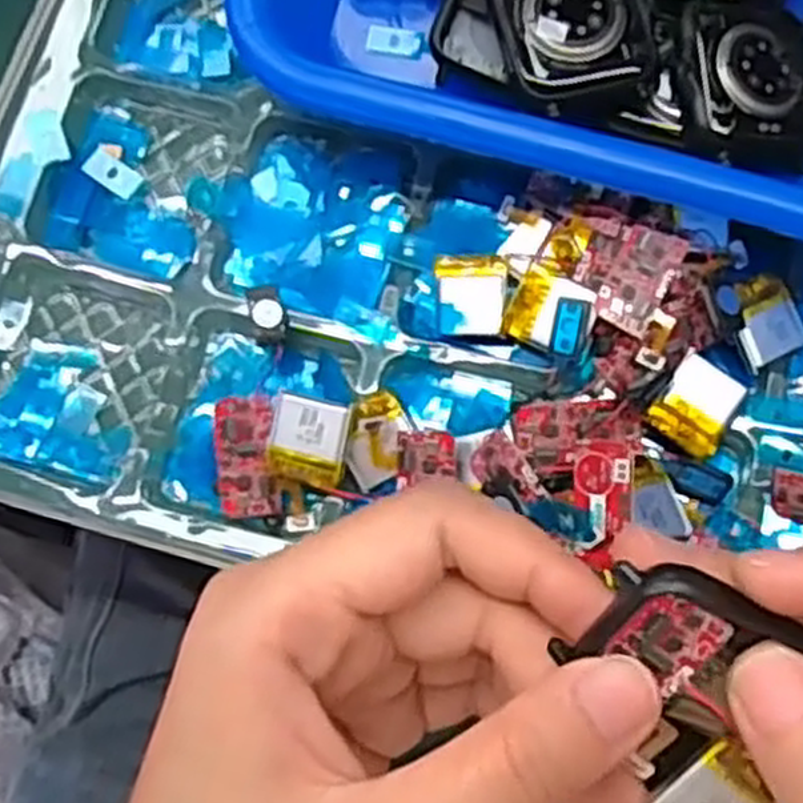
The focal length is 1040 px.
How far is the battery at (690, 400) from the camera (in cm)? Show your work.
Opposite edges: (722, 371), (671, 444)
Physical size ~ 2.1 cm
Size in pixels = sqrt((722 - 671)**2 + (444 - 371)**2) = 89 px
Depth = focal length * physical size / size in pixels = 1040 * 2.1 / 89 = 24.5 cm
